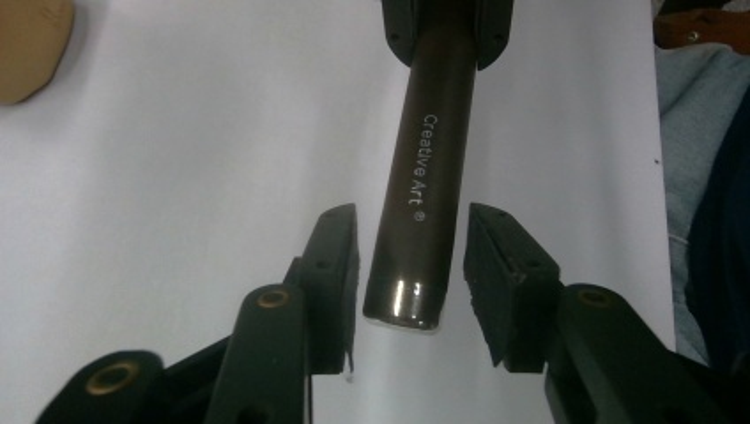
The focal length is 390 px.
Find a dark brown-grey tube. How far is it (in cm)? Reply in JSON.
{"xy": [407, 287], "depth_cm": 8.9}
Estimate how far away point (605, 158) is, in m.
0.17
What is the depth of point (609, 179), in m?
0.17
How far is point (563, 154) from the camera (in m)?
0.17
